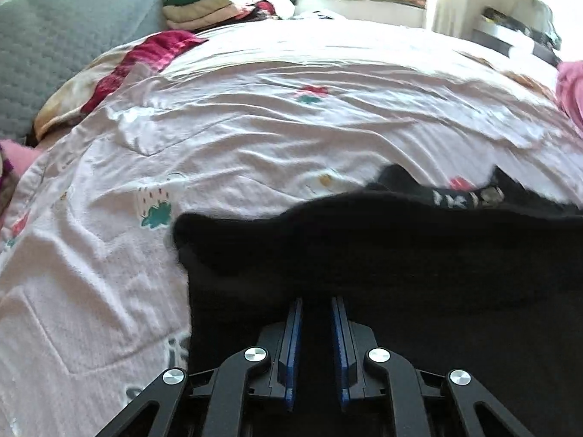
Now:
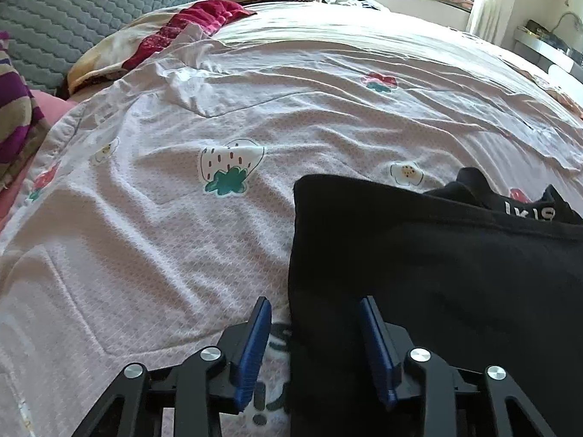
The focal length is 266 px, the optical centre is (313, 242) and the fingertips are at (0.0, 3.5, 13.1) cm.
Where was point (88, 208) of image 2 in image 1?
[51, 251]
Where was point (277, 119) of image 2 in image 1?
[204, 149]
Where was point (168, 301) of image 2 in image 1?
[112, 324]
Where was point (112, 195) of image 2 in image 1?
[68, 238]
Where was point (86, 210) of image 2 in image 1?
[50, 253]
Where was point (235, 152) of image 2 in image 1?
[163, 188]
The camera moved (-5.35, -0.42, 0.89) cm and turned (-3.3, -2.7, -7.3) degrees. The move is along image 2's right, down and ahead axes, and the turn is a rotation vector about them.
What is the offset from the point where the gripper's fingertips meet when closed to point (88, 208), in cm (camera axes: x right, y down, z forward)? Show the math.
Match in image 1: (51, 251)
Lens distortion: too large to triangulate
Depth ~ 16.0 cm
Right of the camera ~ -18.7 cm
Down from the camera ~ -2.8 cm
From the fingertips = (right, down, depth) - fingertips = (-18.7, -2.8, 16.0) - (0.0, 3.5, 13.1) = (-18.7, -6.3, 2.9) cm
Between the fingers? no
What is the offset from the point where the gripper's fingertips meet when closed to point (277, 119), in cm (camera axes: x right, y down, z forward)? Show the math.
Match in image 1: (204, 149)
Lens distortion: too large to triangulate
Depth ~ 24.1 cm
Right of the camera ~ -3.5 cm
Down from the camera ~ -12.1 cm
From the fingertips = (right, down, depth) - fingertips = (-3.5, -12.1, 24.1) - (0.0, 3.5, 13.1) = (-3.5, -15.6, 11.0) cm
Between the fingers? no
